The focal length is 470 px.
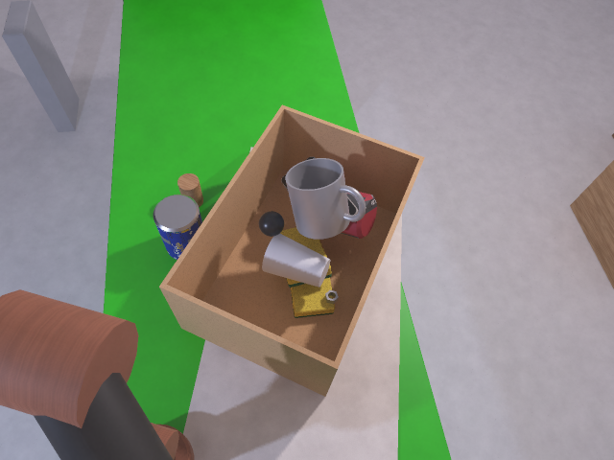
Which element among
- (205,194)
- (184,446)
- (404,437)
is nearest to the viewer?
(184,446)

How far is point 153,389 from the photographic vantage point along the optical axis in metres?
0.725

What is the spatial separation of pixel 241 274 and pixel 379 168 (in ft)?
1.010

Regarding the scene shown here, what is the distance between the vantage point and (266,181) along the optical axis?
87.7 cm

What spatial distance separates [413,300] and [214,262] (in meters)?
1.154

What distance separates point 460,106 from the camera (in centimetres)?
231.1

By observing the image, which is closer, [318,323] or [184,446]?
[184,446]

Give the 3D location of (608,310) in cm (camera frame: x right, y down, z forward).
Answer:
(115.3, 31.0, 179.0)

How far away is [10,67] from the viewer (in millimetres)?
2281

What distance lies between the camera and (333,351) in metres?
0.766

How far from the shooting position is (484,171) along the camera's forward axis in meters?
2.109

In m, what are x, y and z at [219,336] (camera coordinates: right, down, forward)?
(-0.133, 0.162, 0.712)

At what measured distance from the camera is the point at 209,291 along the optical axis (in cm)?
80.8

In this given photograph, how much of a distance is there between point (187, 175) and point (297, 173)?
249mm

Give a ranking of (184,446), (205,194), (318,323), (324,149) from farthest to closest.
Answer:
(205,194) > (324,149) > (318,323) > (184,446)

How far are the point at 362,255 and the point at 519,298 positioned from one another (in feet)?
3.927

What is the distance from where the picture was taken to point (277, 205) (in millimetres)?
906

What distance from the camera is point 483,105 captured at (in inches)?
91.43

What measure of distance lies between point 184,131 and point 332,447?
26.73 inches

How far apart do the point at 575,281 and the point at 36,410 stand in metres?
1.977

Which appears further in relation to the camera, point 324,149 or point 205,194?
point 205,194

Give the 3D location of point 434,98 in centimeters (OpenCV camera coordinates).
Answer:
(63.3, -65.6, 233.1)

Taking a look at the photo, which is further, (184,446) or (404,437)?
(404,437)
